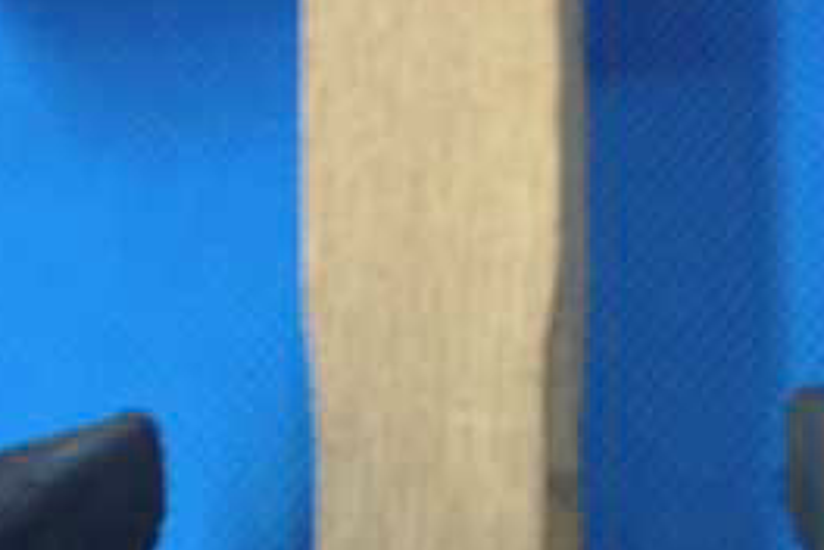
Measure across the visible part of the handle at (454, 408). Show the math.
Real span ≈ 1.7 cm
Edges: (314, 410), (579, 408)
Apparent span = √((579 - 314)² + (410 - 408)²) = 265 px
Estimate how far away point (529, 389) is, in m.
0.125
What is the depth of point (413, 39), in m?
0.154
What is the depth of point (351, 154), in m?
0.154
